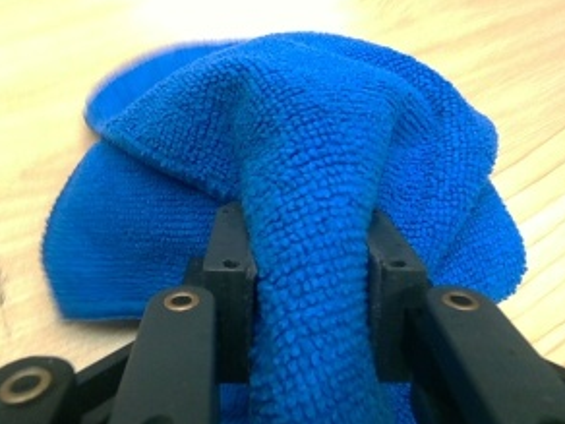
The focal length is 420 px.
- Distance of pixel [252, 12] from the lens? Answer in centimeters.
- Looks like 24.3 centimeters.
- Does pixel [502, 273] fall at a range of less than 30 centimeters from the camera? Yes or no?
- yes
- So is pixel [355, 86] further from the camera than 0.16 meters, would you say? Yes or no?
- no
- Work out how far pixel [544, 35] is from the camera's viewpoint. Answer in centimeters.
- That's 24.9 centimeters.
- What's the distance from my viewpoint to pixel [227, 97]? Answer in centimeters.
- 10.6 centimeters from the camera.
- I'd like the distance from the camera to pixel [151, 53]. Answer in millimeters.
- About 216 millimeters from the camera.
